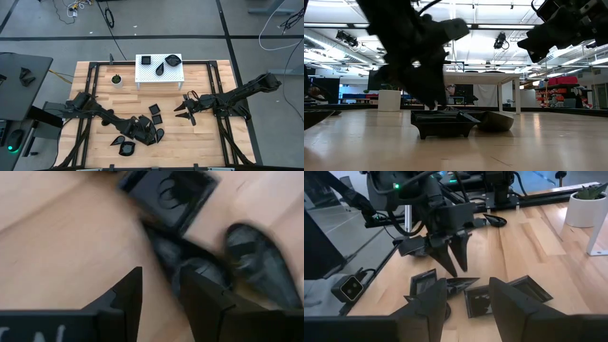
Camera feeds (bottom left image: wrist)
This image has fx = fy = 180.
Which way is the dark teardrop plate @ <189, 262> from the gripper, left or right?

Right for the dark teardrop plate @ <189, 262>.

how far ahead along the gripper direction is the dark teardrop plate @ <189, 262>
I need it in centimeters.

1.9 cm or so.

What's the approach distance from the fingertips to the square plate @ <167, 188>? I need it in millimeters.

52 mm forward.

